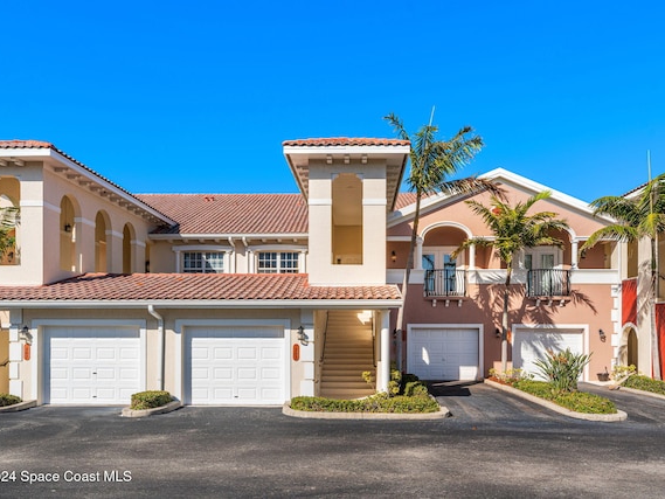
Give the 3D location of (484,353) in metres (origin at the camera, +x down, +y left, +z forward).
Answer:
(4.04, -5.91, 20.36)

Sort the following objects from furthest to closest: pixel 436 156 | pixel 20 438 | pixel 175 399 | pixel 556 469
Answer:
pixel 436 156 > pixel 175 399 > pixel 20 438 > pixel 556 469

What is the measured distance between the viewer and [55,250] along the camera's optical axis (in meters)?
16.6

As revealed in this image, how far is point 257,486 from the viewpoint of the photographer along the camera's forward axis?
7.96 metres

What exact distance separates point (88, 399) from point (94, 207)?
22.7 ft

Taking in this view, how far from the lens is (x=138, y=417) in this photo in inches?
516

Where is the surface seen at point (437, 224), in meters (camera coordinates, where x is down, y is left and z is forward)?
(-0.98, -4.20, 20.92)

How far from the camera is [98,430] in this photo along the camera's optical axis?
11.8m

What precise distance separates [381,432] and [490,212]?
11.3 meters

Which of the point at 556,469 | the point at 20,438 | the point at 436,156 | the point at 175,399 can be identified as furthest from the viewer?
the point at 436,156

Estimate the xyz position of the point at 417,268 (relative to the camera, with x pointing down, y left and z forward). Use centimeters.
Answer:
(74, -336, 2068)

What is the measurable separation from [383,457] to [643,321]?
44.9 feet

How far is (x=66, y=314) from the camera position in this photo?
14.9 meters

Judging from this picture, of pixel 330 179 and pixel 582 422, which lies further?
pixel 330 179

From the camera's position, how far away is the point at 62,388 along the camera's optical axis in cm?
1510

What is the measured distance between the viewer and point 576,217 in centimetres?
2069

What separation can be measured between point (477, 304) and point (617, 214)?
5.95m

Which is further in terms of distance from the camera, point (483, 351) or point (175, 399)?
point (483, 351)

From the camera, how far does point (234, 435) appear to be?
1126 cm

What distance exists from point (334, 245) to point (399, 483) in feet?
57.8

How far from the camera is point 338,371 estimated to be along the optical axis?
57.0 feet

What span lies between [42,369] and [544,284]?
1731cm

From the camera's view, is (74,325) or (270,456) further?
(74,325)
